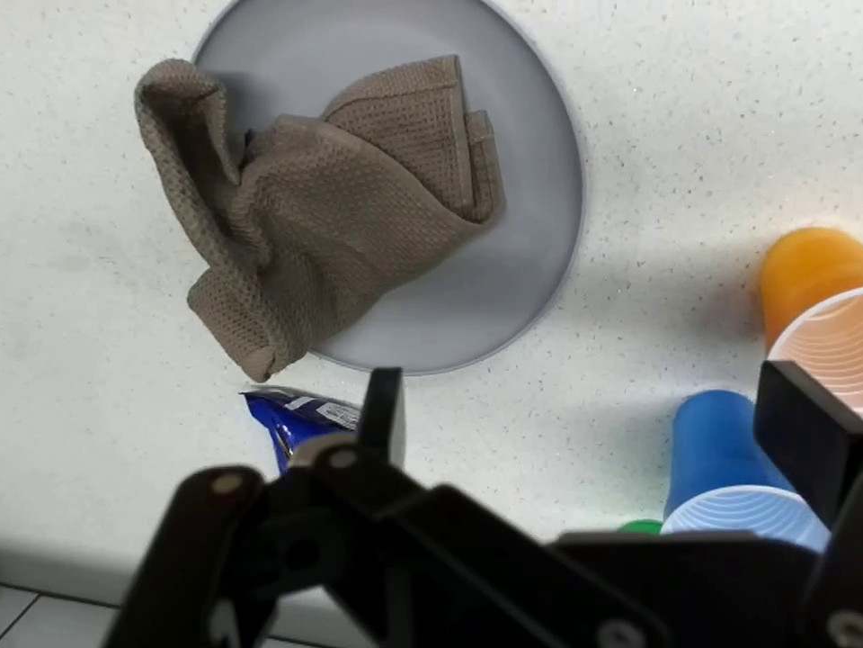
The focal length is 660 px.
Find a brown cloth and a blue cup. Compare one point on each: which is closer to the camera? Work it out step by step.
Brown cloth: pixel (325, 212), depth ~ 41.0 cm
Blue cup: pixel (721, 460), depth ~ 36.1 cm
Depths: 36.1 < 41.0
Answer: blue cup
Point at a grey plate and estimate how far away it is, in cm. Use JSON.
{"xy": [285, 48], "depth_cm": 39.0}
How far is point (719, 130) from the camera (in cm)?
36.1
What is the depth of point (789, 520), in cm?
33.6
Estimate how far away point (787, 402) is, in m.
0.145
